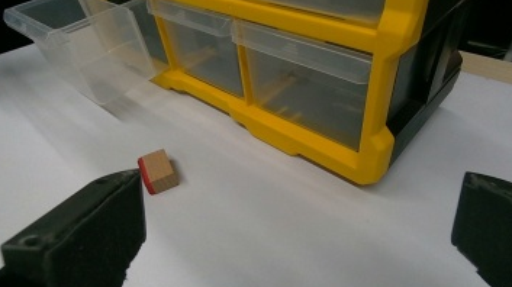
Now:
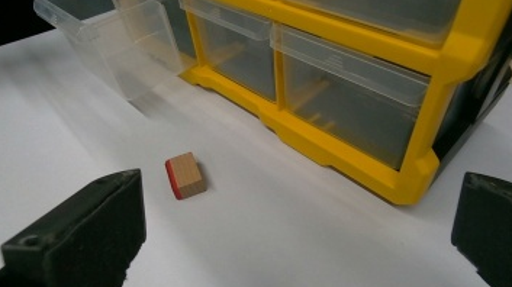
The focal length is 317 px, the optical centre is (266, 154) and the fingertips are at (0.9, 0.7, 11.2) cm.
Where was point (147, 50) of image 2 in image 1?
[120, 58]
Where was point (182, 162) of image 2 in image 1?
[154, 158]
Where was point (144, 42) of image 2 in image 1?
[117, 51]
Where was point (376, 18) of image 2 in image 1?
[322, 5]
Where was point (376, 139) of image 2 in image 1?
[337, 124]
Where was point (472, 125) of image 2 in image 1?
[425, 106]
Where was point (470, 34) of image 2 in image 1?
[400, 9]
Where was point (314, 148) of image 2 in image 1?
[282, 138]
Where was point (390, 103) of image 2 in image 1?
[344, 86]
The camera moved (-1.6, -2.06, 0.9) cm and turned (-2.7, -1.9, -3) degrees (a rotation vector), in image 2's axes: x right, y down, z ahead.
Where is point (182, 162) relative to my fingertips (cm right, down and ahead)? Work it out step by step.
Same point in image 1: (154, 158)
Lens distortion: small
Without the rotation = (154, 158) rotated by (2.7, 1.9, 3) degrees = (166, 138)
Disparity in y = 138 - 162 = -24 px
Pixels from centre = 138 - 154 = -16 px
Depth = (focal length * move down - pixels from centre * move ahead) / disparity = (317 * (-2.06) - (-16) * 0.9) / (-24) = (-653.02 - (-14.4)) / (-24) = -638.62 / (-24) = 26.6 cm
Right of the camera = (x - centre x) * depth / focal length = (182 - 266) * 26.6 / 317 = -7.0 cm
Down from the camera = (y - centre y) * depth / focal length = (162 - 154) * 26.6 / 317 = 0.7 cm
From the fingertips = (right, down, depth) - fingertips = (-7.0, 0.7, 26.6) - (0.9, 0.7, 11.2) = (-7.9, 0.0, 15.4) cm
Between the fingers? no
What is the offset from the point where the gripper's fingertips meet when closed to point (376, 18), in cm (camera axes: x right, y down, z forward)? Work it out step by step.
Same point in image 1: (322, 5)
Lens distortion: small
Without the rotation = (322, 5) rotated by (2.7, 1.9, 3) degrees = (343, -11)
Disparity in x = 343 - 376 = -33 px
Pixels from centre = 343 - 266 = 77 px
Depth = (focal length * move right - pixels from centre * move ahead) / disparity = (317 * (-1.6) - 77 * 0.9) / (-33) = (-507.2 - 69.3) / (-33) = -576.5 / (-33) = 17.5 cm
Right of the camera = (x - centre x) * depth / focal length = (376 - 266) * 17.5 / 317 = 6.1 cm
Down from the camera = (y - centre y) * depth / focal length = (18 - 154) * 17.5 / 317 = -7.5 cm
From the fingertips = (right, down, depth) - fingertips = (6.1, -7.5, 17.5) - (0.9, 0.7, 11.2) = (5.2, -8.2, 6.3) cm
Between the fingers? no
